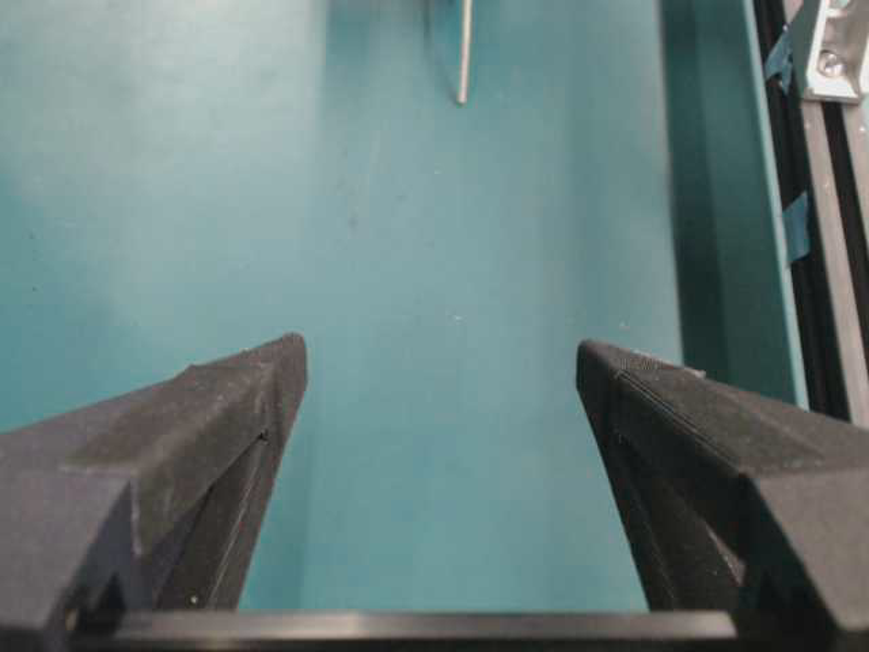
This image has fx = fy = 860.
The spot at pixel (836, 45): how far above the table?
Roughly 0.038m
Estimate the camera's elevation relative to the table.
Roughly 0.228m
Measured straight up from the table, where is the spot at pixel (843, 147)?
Roughly 0.033m
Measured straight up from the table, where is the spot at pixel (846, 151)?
Roughly 0.034m
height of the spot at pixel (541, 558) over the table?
Roughly 0.000m
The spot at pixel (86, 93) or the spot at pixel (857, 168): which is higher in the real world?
The spot at pixel (857, 168)
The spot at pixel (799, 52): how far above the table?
Roughly 0.038m
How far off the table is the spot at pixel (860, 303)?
Roughly 0.034m
